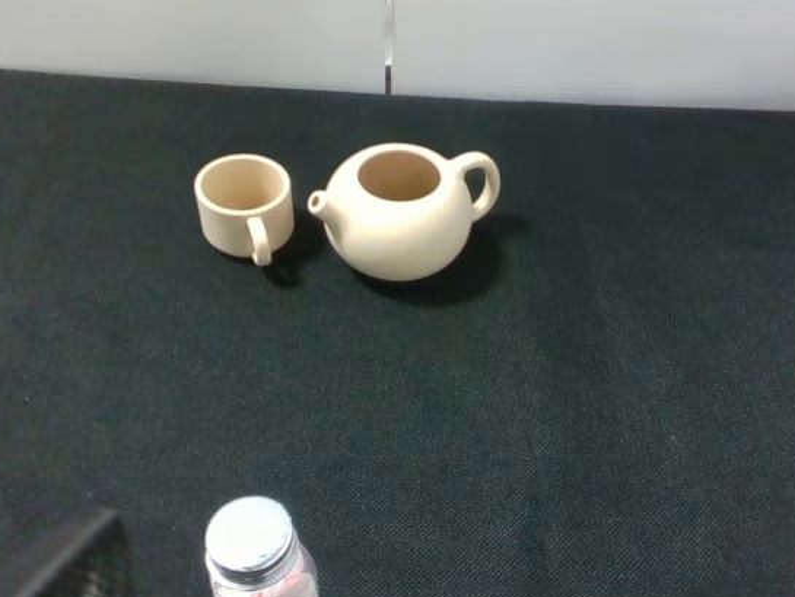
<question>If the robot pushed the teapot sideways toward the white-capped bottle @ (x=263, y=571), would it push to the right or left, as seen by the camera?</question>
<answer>Left</answer>
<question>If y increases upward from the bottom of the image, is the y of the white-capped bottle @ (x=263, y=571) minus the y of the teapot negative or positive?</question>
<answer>Negative</answer>
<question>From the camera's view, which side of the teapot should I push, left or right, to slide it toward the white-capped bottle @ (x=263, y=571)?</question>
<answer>Right</answer>
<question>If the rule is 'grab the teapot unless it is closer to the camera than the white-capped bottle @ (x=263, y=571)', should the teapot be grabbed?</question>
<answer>Yes</answer>
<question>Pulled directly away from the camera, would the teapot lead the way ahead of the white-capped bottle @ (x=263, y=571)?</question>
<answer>Yes</answer>
